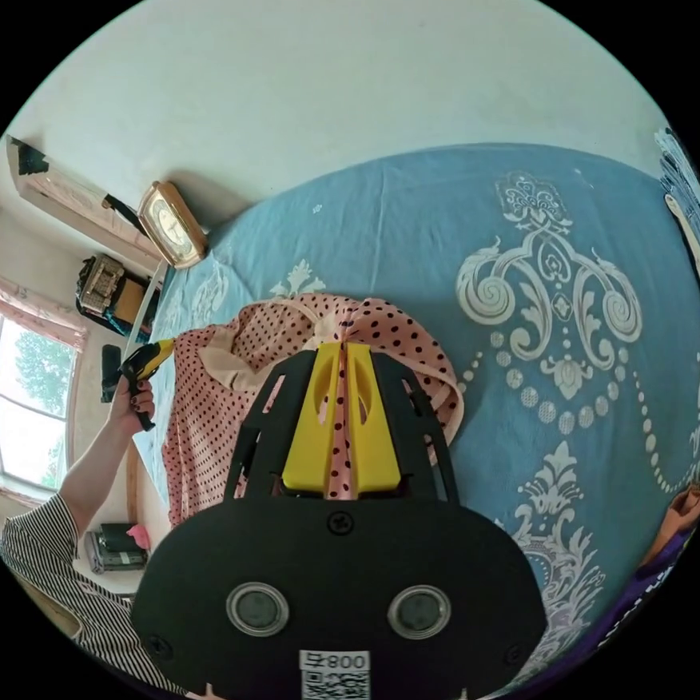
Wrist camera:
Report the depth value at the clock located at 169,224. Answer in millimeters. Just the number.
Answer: 578
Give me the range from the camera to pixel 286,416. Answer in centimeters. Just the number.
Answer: 7.5
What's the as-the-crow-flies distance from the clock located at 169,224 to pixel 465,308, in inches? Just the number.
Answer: 37.6
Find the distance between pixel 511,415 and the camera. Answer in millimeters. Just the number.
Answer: 164
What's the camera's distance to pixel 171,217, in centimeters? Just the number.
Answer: 54.2
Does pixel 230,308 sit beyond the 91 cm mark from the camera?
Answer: Nope.
